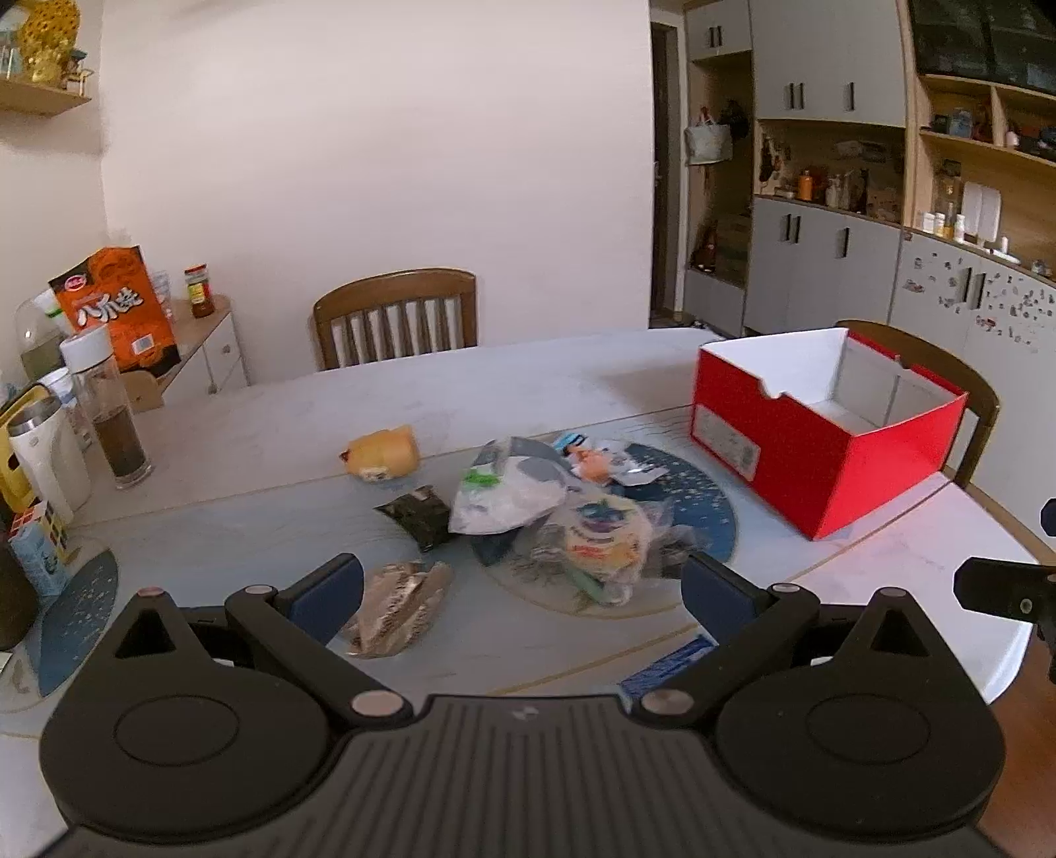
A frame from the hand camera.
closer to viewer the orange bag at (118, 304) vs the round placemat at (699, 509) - The round placemat
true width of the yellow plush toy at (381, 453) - 2 inches
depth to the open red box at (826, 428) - 13 inches
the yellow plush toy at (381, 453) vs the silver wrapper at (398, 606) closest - The silver wrapper
